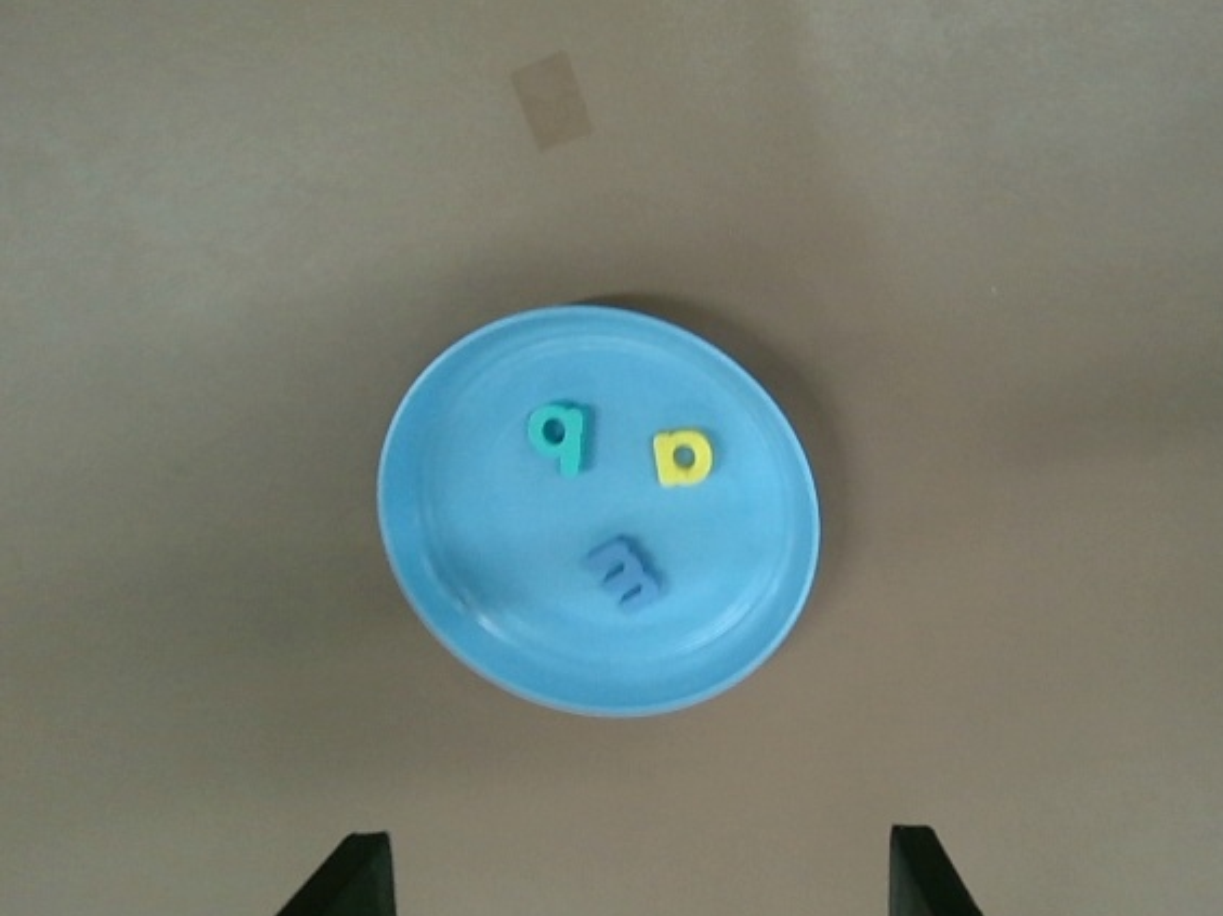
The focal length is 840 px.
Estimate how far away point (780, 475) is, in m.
0.369
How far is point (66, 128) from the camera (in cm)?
34.3
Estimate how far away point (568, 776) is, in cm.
46.7
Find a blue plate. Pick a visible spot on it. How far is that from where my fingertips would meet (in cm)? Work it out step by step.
Where the fingertips would meet: at (646, 844), depth ≈ 16.4 cm
Blue plate: at (609, 592), depth ≈ 40.3 cm
Forward = object depth − fingertip depth = 40.3 − 16.4 = 23.9 cm
Right of the fingertips ≈ -3.3 cm
Down from the fingertips ≈ -3.1 cm
Total distance = √(forward² + right² + down²) = √(23.9² + (-3.3)² + (-3.1)²) = 24.3 cm
